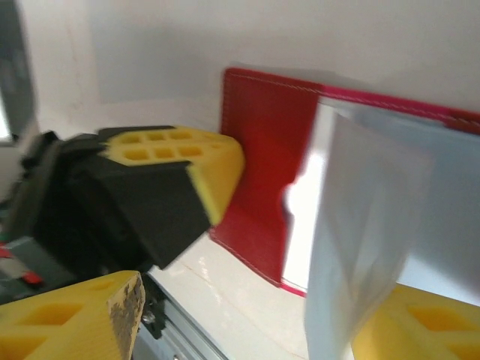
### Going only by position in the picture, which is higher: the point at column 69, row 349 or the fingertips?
the fingertips

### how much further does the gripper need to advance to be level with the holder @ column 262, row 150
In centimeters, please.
6.9 cm

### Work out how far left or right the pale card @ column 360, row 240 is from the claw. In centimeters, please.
4.6 cm right

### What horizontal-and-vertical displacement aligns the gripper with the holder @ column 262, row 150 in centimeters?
1.0 cm right / 1.9 cm up

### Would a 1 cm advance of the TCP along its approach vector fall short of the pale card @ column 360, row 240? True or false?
true

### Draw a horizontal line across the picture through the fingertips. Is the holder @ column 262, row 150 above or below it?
above

